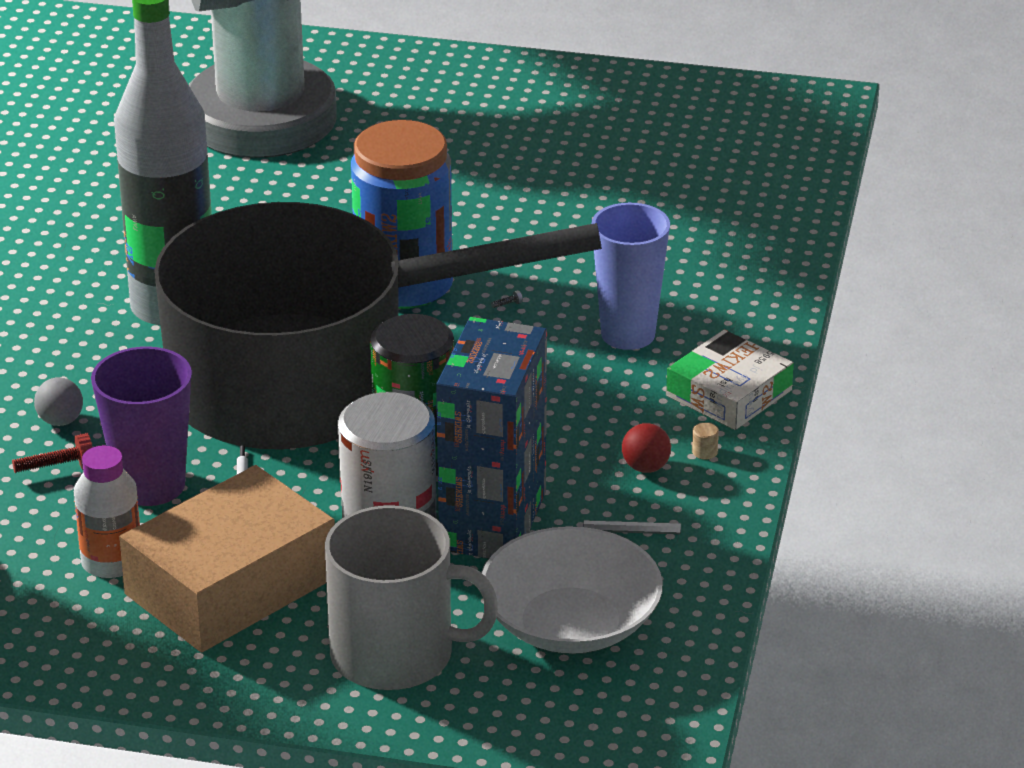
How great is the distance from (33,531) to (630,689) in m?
0.502

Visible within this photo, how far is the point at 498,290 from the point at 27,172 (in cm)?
48.2

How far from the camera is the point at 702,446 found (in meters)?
2.511

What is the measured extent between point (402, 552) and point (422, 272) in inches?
12.14

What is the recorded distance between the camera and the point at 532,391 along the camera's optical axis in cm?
237.4

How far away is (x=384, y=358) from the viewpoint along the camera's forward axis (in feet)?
7.984

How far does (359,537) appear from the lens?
231.0 cm

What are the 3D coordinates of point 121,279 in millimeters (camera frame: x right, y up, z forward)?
(-345, 92, 2737)

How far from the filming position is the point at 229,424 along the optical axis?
8.288 feet

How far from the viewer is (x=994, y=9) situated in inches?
189.11

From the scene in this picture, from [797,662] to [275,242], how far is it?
1.129 meters

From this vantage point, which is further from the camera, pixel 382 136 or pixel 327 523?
pixel 382 136

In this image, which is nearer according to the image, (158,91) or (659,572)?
(659,572)

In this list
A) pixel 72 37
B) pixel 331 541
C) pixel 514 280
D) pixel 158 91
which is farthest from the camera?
pixel 72 37

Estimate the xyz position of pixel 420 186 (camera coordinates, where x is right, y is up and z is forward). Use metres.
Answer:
(-0.077, 0.167, 2.624)

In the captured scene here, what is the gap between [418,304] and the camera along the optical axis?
2.692 metres

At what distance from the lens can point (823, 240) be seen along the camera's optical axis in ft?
9.145
